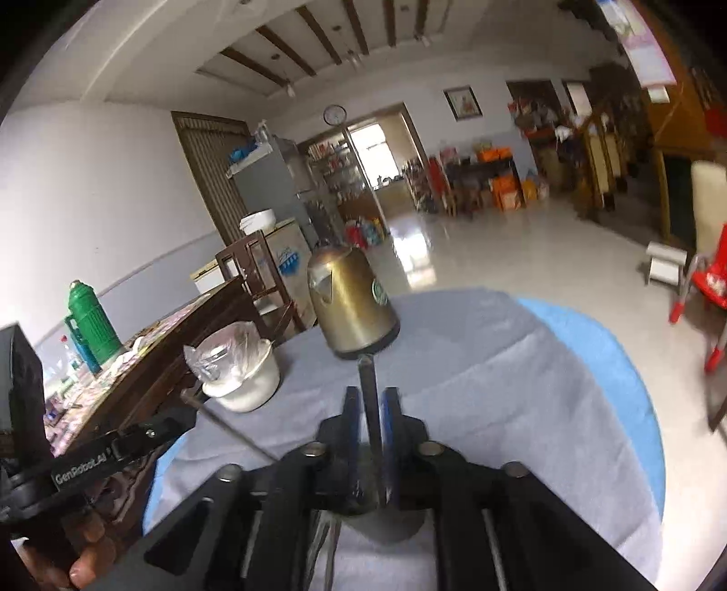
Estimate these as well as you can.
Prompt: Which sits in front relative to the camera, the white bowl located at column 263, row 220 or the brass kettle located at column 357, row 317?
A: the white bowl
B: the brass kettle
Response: B: the brass kettle

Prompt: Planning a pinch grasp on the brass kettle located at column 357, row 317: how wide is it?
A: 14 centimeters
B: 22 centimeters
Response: A: 14 centimeters

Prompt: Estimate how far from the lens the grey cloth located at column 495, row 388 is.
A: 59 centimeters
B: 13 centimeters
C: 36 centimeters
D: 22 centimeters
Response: C: 36 centimeters

